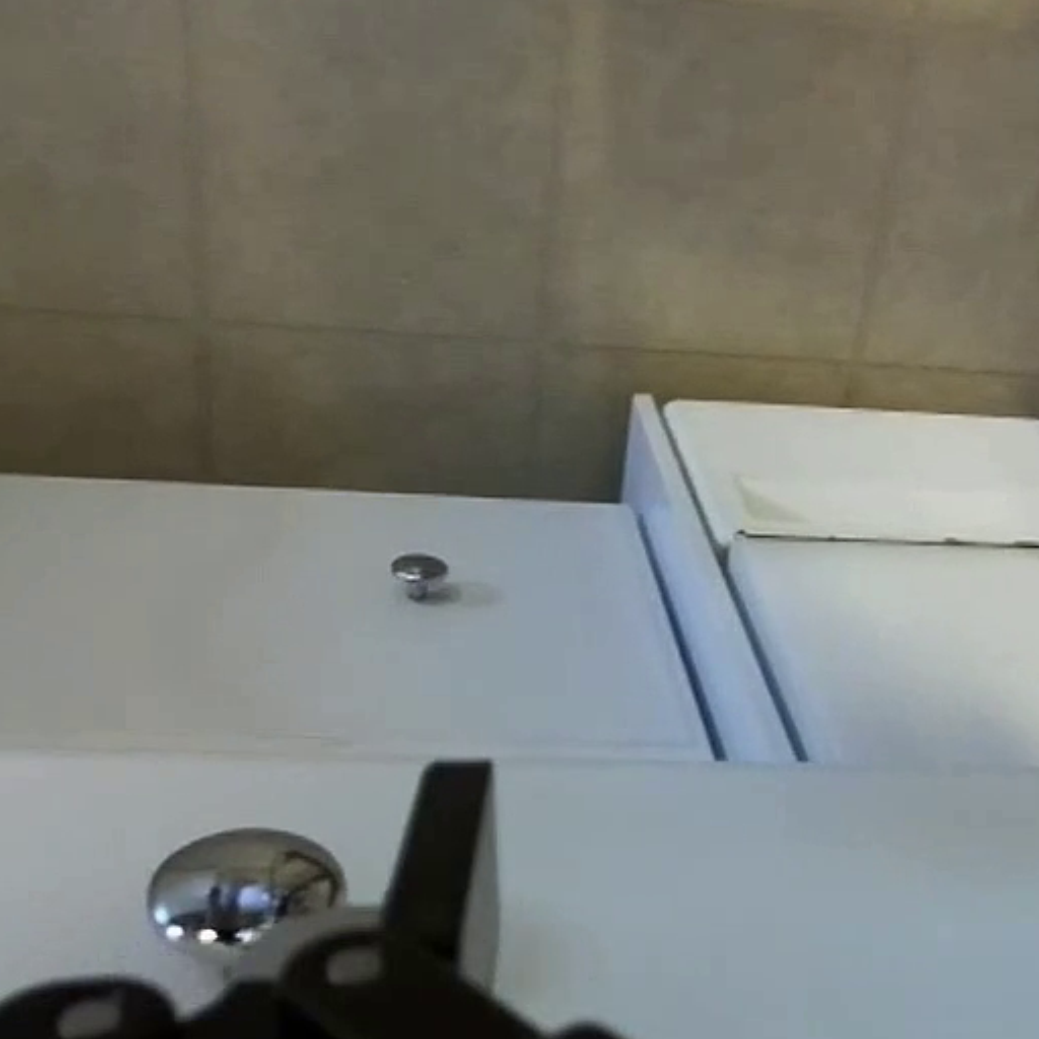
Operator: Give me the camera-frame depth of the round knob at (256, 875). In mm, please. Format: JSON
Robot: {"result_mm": 237}
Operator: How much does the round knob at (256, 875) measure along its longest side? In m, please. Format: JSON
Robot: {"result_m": 0.029}
